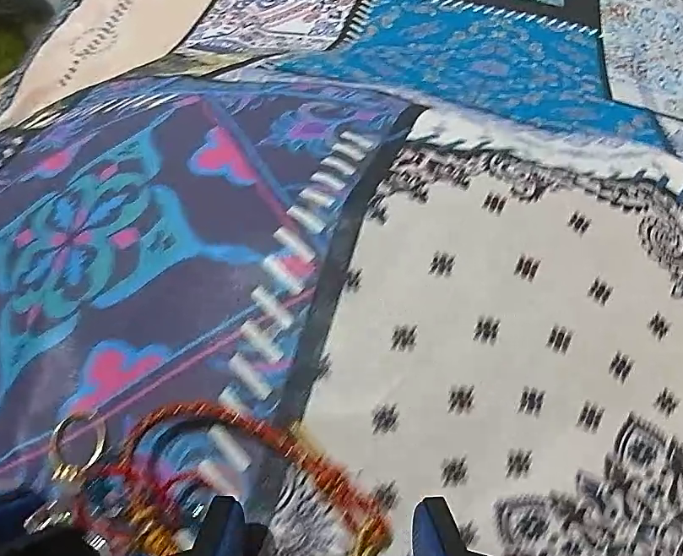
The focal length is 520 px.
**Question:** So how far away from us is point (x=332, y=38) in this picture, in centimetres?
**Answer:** 44.6 centimetres.

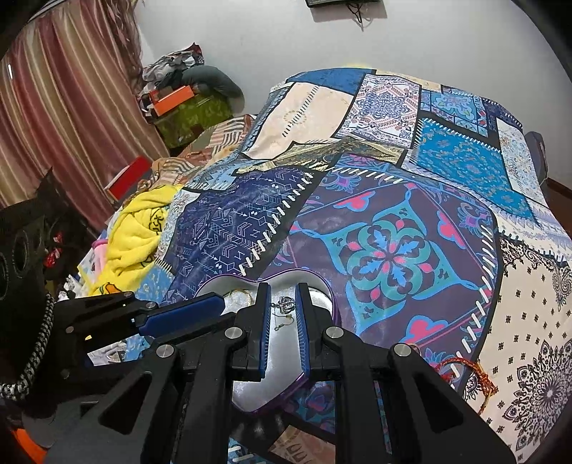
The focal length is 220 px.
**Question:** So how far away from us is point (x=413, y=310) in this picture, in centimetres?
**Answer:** 13.1 centimetres.

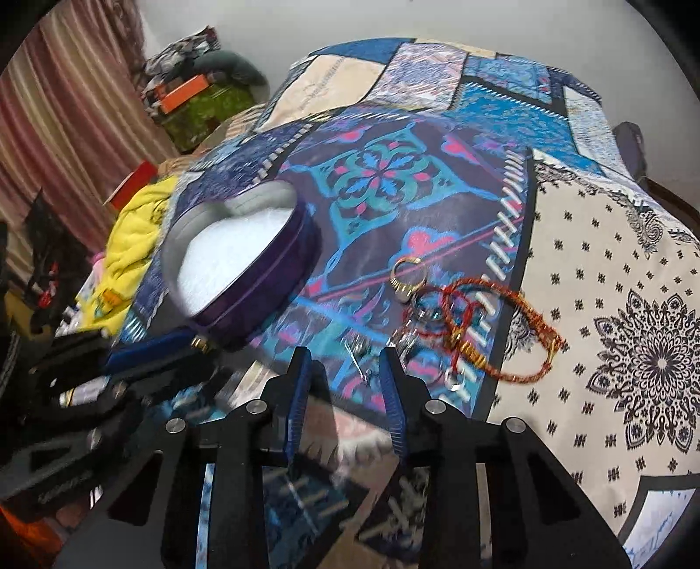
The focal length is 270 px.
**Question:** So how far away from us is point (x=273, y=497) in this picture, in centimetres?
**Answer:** 9.1 centimetres.

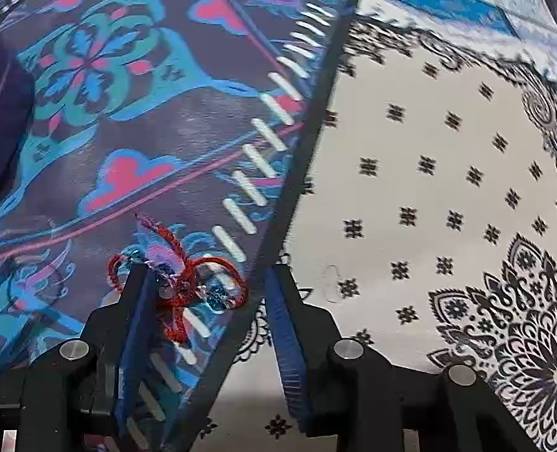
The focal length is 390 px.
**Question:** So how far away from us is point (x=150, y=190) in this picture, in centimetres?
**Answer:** 13.1 centimetres.

